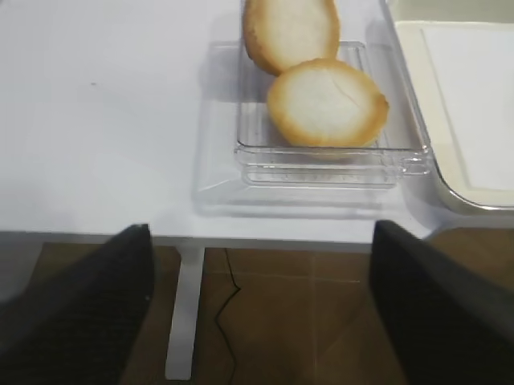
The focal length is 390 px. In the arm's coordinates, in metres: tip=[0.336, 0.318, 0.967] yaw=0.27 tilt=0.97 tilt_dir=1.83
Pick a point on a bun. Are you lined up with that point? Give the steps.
Bun: pixel (287, 32)
Going straight down, the gripper lands at: (254, 352)
Error right in the image ≈ 0.029 m
Error up in the image ≈ 0.244 m
Image right, in the arm's axes = (cos(yaw), sin(yaw)) = (cos(0.27), sin(0.27)) = (0.964, 0.267)
Image up, in the arm's axes = (-sin(yaw), cos(yaw)) = (-0.267, 0.964)
Move = error right × image right + error up × image up = 0.029 × (0.964, 0.267) + 0.244 × (-0.267, 0.964) = (-0.037, 0.243) m
New position = tip + move = (0.336, 0.318) + (-0.037, 0.243) = (0.299, 0.561) m
Length of the move = √((-0.037)² + 0.243²) = 0.246 m
Lined up (within 0.02 m)? 0.246 ≥ 0.02, so no
